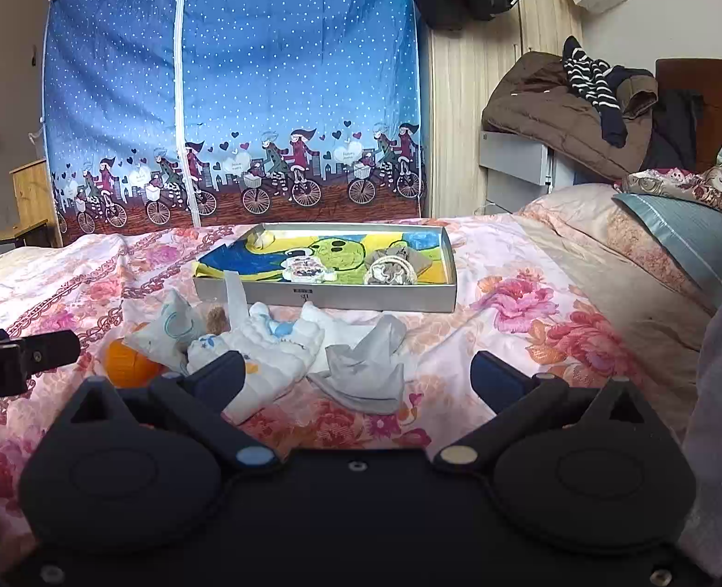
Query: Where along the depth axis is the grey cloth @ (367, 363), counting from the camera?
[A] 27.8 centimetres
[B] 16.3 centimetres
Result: A
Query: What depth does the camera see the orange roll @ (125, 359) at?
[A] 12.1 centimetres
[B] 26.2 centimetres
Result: B
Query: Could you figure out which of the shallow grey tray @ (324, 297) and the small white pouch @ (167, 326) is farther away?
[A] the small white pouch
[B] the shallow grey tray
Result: B
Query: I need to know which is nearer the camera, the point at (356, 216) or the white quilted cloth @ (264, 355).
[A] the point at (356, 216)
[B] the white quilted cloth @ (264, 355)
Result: B
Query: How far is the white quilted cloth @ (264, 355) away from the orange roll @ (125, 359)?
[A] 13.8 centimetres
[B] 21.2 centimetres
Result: A
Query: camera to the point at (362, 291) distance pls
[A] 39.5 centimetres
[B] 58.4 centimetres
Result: A
